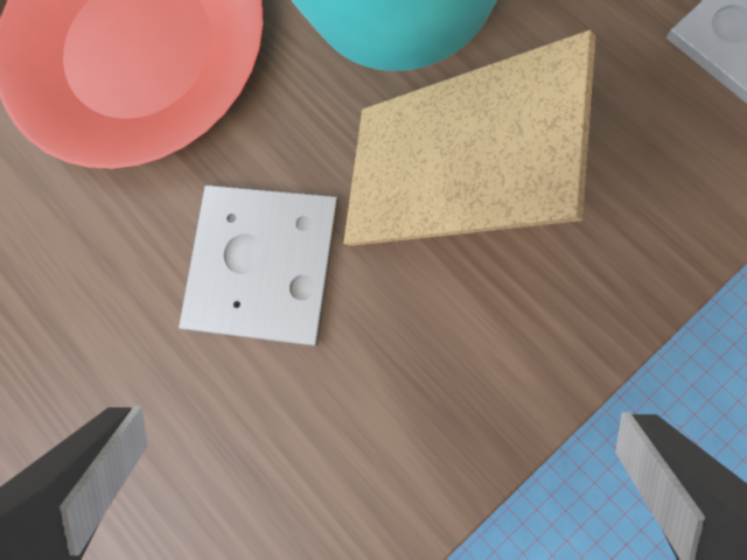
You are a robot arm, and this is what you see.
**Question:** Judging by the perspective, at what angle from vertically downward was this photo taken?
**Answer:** 13°

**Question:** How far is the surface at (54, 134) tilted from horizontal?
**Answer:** 20°

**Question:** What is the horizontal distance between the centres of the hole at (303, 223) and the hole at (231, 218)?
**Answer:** 2 inches

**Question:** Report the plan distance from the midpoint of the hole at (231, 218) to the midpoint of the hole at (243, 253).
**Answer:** 1 inch

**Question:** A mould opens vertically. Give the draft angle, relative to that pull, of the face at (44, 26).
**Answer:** 68°

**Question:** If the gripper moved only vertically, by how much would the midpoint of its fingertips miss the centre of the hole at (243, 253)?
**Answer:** 6 inches

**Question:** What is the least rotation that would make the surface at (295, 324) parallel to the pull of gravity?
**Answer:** 90°

